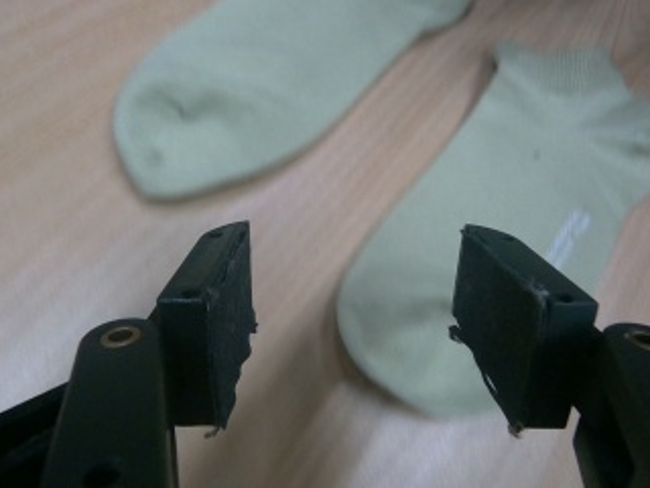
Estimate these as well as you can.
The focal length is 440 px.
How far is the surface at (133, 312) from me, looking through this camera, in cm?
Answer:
13.9 centimeters
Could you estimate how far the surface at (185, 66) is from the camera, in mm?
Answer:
179 millimeters
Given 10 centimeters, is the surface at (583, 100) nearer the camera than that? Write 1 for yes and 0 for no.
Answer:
0
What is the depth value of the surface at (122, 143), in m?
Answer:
0.160 meters
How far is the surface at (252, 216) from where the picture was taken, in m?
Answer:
0.159 meters
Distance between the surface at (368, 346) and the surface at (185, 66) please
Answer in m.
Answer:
0.133 meters
